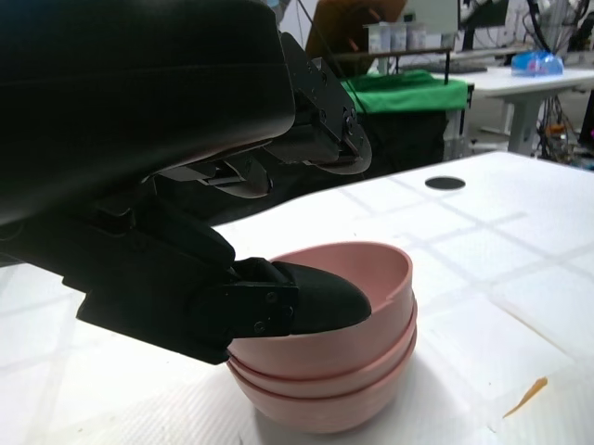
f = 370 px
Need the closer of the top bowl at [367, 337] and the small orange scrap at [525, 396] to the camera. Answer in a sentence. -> Measured from the camera, the closer of the top bowl at [367, 337] and the small orange scrap at [525, 396] is the top bowl.
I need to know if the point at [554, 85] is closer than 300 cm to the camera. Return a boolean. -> True
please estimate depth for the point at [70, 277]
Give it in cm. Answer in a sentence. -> Measured from the camera, the point at [70, 277] is 8.1 cm away.
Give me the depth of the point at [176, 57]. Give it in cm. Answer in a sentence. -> Measured from the camera, the point at [176, 57] is 6.7 cm away.
